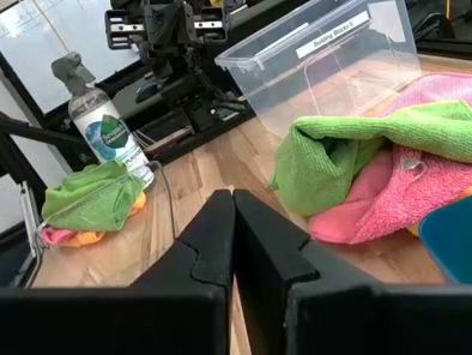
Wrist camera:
Prompt: Suppose another picture is butted against this photo's left edge. Is the lime green towel at column 328, row 146 nearer that shared border than the opposite edge?
Response: no

Prompt: Would turning the camera left swing it away from or toward the pink towel at column 411, row 181?
Response: away from

Prompt: If this photo were rotated 90 degrees clockwise, would the lime green towel at column 328, row 146 end up nearer the top or bottom?
Response: bottom

